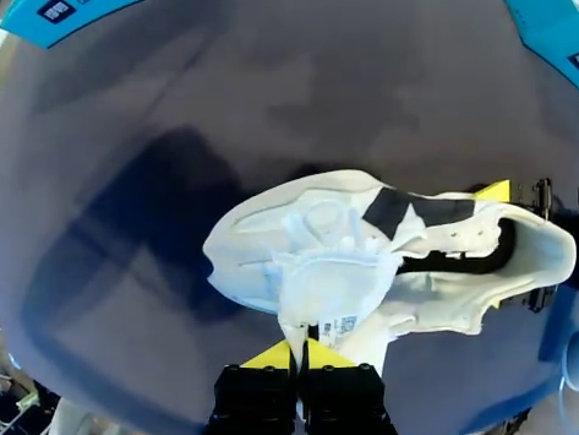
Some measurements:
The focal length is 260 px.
camera to the tongue at 320,297 distance pls

Roughly 4.9in

What's the range from the camera to the surface at 115,166?

Roughly 8.9in

Can you tell how far the surface at 152,215 is from the camera?

Roughly 9.0in

Say the depth of the surface at 245,66.

Roughly 8.5in

The surface at 152,215 and the tongue at 320,297: distance?

Roughly 7.4in

distance from camera to the surface at 511,222?

Roughly 6.8in

For this image, determine the depth of the surface at 432,91.

Roughly 8.3in

